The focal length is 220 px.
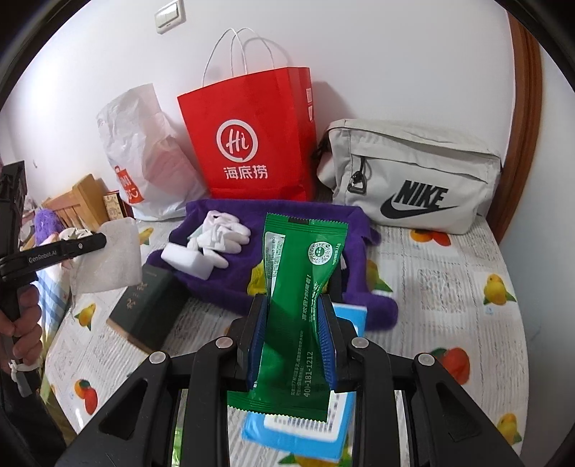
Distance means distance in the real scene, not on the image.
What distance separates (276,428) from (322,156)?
44.0 cm

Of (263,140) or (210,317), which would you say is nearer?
(210,317)

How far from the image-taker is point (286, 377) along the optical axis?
0.096 metres

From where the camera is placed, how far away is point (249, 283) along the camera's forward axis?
30.1cm

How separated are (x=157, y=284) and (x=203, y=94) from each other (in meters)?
0.328

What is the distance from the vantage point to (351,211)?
36.8 centimetres

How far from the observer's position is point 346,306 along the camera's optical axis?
0.218m

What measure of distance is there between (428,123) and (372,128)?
7.04 inches

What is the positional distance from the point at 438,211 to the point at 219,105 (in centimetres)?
42.2

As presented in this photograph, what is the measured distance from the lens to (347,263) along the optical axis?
11.82 inches

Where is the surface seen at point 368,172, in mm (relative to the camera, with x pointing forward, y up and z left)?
(337, 118, -126)

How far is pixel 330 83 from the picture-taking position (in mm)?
352

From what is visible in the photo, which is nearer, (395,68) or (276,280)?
(276,280)

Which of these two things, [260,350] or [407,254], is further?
[407,254]

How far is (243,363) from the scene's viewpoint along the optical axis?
0.227 ft

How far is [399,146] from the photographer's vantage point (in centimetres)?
30.0

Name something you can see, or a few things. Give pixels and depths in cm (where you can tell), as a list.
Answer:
- blue tissue pack (298, 435)
- dark green box (146, 305): 24.1 cm
- green sachet (302, 273): 12.8 cm

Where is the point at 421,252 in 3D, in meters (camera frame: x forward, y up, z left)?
(0.328, -0.014, -0.218)
